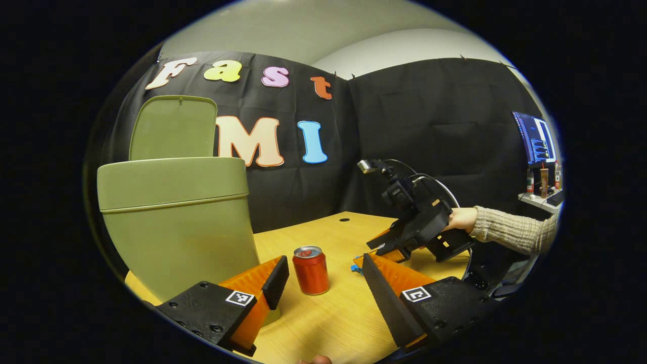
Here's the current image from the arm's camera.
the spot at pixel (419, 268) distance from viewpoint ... 312mm
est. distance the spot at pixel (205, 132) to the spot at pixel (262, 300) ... 355mm
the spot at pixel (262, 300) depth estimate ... 69mm
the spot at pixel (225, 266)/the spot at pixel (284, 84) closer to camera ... the spot at pixel (225, 266)
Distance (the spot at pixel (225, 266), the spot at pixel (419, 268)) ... 426mm
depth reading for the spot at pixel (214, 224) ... 140mm
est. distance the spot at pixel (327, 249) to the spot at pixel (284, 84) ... 1051mm
